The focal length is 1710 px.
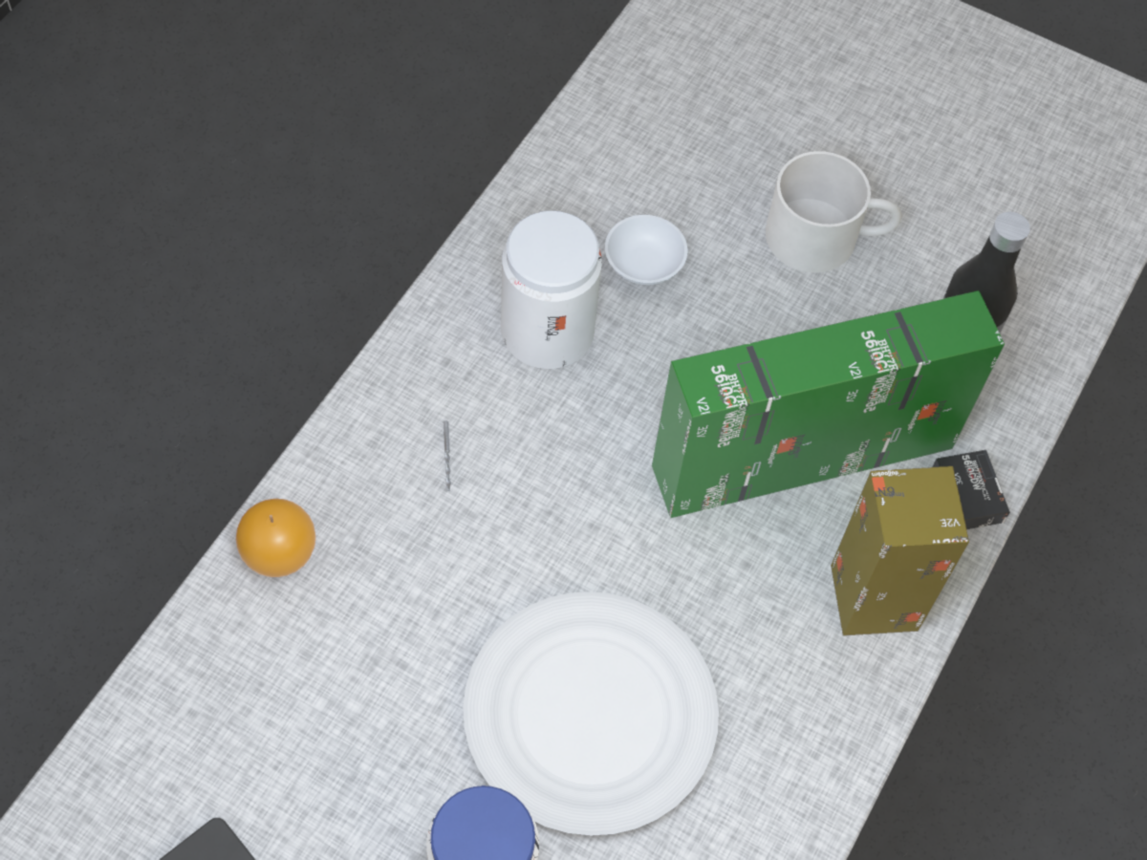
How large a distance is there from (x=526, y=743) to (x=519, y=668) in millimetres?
66

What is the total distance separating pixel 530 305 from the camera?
5.035 feet

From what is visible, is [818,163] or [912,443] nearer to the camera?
[912,443]

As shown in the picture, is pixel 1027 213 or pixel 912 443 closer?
pixel 912 443

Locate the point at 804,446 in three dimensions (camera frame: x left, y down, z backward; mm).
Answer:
(-203, 15, -1506)

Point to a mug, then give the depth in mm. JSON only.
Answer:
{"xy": [825, 202], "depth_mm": 1737}

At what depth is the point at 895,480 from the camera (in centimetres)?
137.9

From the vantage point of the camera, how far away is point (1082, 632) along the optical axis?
7.453 ft

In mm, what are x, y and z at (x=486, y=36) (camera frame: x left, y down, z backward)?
(139, -626, -2732)

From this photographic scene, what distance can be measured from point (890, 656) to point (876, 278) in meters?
0.402

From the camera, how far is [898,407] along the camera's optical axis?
1493mm

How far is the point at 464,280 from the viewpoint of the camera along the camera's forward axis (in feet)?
5.492

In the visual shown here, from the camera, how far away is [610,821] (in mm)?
1402

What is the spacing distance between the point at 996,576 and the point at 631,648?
0.970 m

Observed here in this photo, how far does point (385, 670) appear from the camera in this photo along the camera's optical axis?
1.472 metres

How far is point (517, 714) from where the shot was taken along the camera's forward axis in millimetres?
1454

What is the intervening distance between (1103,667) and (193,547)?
3.964 feet

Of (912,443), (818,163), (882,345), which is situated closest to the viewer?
(882,345)
